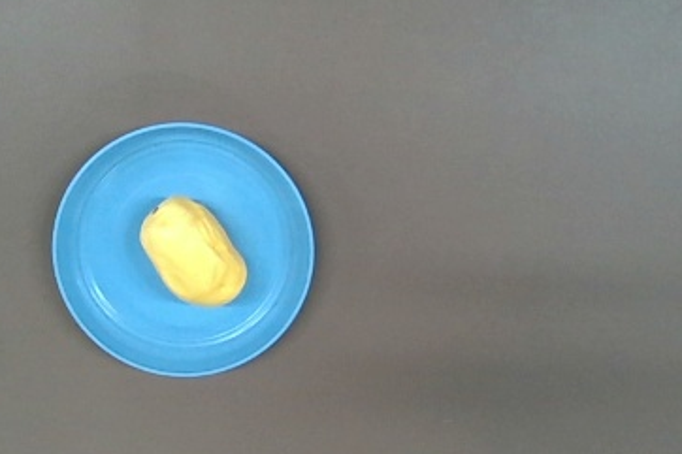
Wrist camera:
the plate physical width: 20 cm.
the potato physical width: 6 cm.
est. length of the potato: 9 cm.
